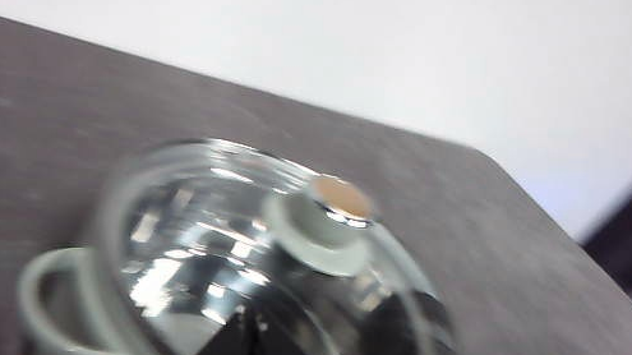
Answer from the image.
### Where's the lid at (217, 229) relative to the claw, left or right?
left

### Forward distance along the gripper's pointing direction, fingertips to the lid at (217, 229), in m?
0.277

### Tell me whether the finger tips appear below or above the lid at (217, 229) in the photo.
below

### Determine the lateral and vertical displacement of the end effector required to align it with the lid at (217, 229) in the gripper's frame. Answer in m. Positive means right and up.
(-0.024, -0.089)

